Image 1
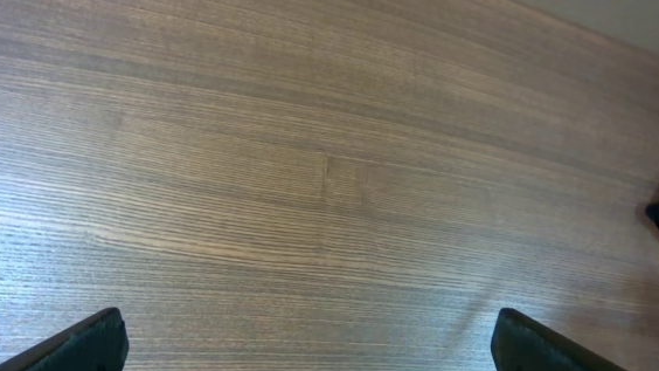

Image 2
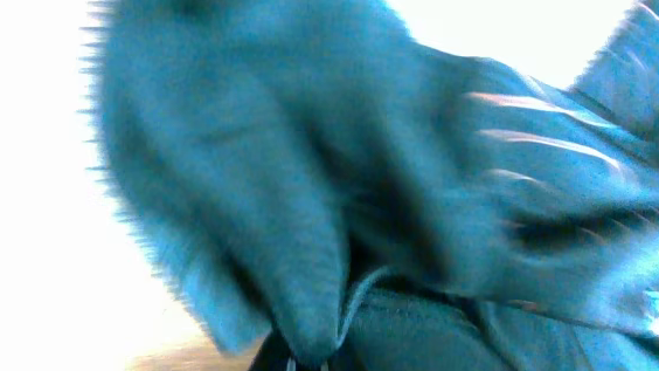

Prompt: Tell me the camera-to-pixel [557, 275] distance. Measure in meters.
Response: I'd say 0.133m.

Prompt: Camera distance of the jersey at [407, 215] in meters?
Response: About 0.111m.

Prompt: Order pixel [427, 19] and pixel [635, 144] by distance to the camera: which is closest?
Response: Pixel [427, 19] is closest.

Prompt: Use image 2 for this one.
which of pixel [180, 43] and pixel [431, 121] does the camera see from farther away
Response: Pixel [431, 121] lies farther out.

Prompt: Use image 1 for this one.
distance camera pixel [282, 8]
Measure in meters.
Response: That's 0.367m.

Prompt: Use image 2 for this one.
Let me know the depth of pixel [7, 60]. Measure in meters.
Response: Estimated at 0.073m.

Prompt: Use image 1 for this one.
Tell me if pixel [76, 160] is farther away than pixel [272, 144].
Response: no

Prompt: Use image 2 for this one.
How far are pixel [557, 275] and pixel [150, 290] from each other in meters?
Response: Somewhere around 0.129m.

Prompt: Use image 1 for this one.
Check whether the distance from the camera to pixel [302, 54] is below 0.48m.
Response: yes

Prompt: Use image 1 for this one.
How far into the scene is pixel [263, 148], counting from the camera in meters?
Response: Around 0.308m.

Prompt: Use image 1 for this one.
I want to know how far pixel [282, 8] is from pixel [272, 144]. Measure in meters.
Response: Around 0.147m.

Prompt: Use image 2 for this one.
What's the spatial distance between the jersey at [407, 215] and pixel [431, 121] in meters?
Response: They're about 0.030m apart.

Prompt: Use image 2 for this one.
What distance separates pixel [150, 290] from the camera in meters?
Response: Pixel [150, 290] sits about 0.085m away.

